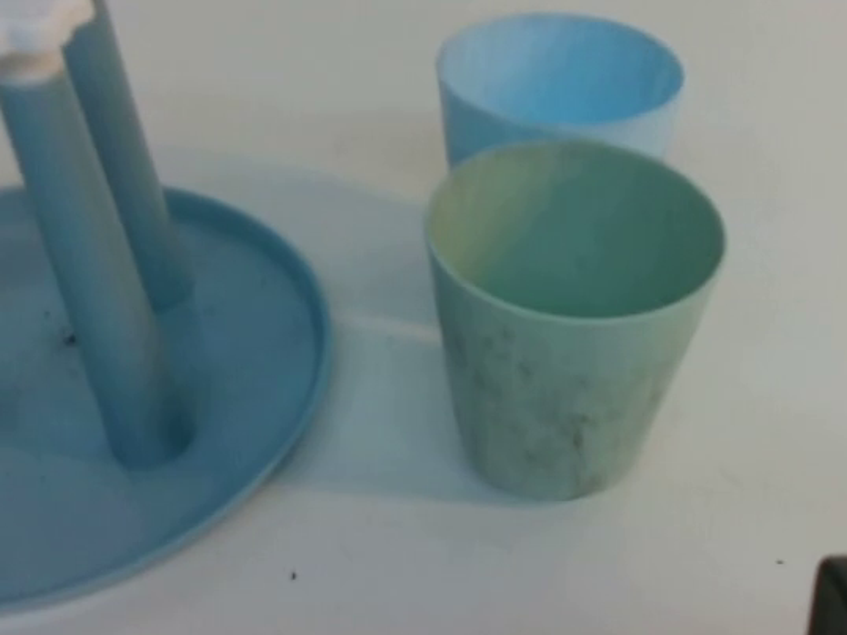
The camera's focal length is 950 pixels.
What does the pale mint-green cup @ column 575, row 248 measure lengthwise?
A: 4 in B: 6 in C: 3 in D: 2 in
A: 4 in
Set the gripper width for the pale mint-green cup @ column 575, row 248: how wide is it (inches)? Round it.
3 in
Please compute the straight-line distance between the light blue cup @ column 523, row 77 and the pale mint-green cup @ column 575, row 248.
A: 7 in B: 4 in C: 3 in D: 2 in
C: 3 in
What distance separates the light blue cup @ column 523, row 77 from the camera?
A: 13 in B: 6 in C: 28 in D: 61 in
A: 13 in
